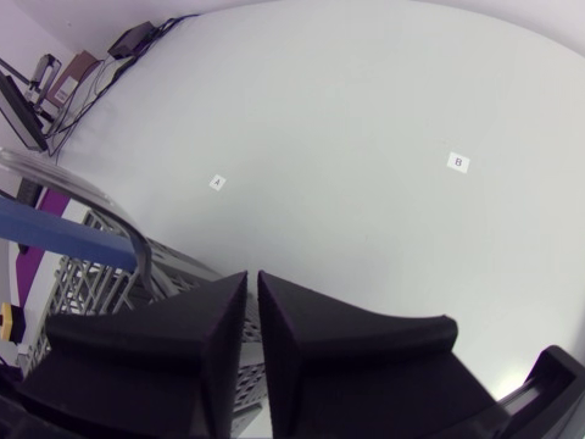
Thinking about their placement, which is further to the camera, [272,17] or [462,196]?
[272,17]

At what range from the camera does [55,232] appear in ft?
0.259

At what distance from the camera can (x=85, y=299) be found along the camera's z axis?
119mm

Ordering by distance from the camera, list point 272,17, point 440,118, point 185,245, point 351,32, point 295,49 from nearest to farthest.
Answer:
1. point 440,118
2. point 185,245
3. point 351,32
4. point 295,49
5. point 272,17

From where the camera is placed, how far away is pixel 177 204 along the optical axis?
29.7cm

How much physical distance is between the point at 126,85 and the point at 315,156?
606mm

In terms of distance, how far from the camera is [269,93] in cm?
30.7

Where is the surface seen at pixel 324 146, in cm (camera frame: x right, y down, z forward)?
(3.1, -6.6, 24.9)

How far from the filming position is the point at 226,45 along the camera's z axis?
40.8 centimetres

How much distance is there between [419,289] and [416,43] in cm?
26.7

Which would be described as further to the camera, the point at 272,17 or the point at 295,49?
the point at 272,17

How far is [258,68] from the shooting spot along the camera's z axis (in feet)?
1.109

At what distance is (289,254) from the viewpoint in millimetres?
224

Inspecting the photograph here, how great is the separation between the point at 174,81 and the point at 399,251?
0.468m

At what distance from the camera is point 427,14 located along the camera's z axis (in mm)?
263

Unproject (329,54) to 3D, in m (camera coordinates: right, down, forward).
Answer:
(0.052, -0.201, 0.296)

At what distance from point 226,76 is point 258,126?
14.3cm

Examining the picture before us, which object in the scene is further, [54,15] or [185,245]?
[54,15]

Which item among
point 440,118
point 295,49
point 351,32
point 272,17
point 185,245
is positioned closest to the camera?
point 440,118

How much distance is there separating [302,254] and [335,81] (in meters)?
0.191

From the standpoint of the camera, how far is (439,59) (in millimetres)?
234

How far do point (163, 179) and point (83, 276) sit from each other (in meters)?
0.221

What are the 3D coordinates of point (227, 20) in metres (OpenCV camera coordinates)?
(-0.124, -0.420, 0.462)
